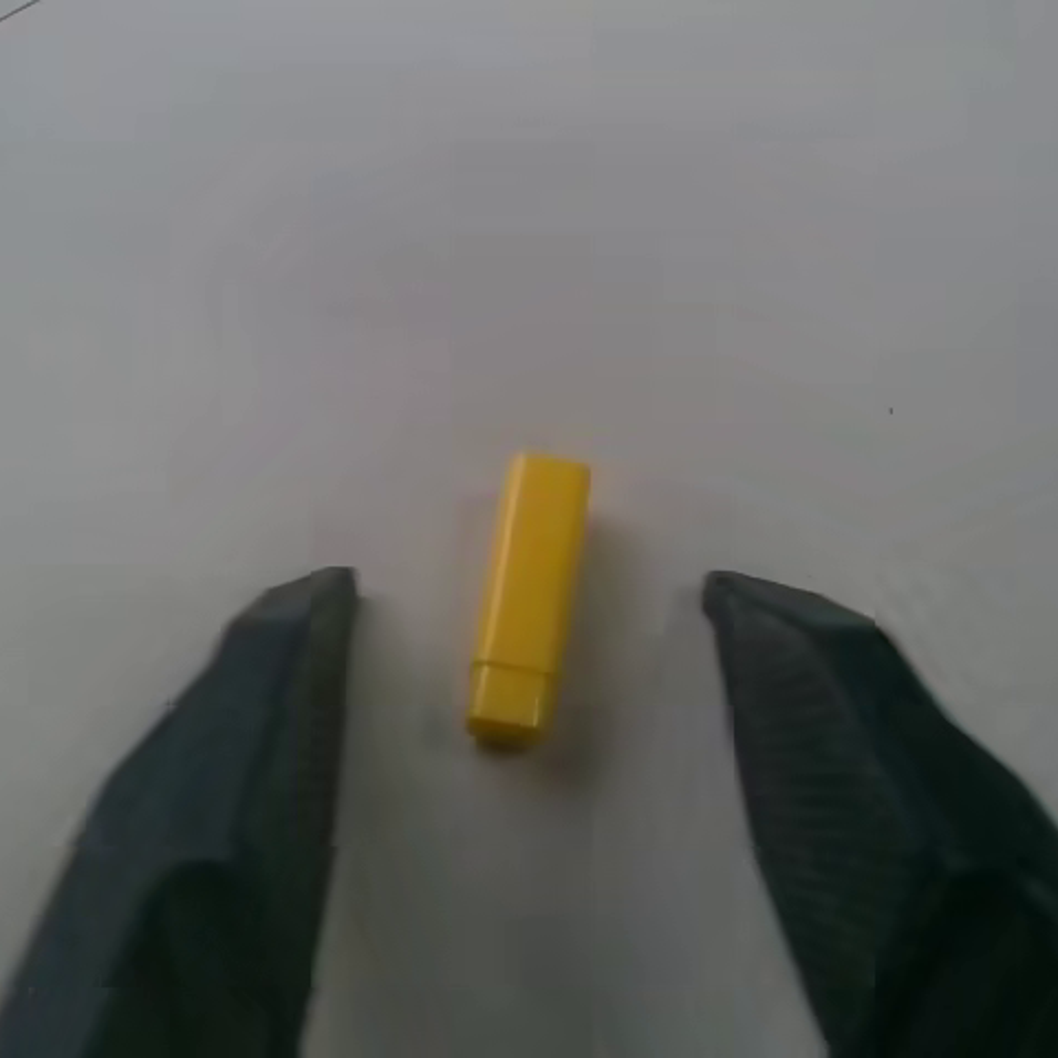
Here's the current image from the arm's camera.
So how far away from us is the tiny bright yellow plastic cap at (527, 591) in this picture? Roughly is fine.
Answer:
It's roughly 0.10 metres from the lens.
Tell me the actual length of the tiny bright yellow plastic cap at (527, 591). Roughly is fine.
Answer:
It's about 0.03 metres long.
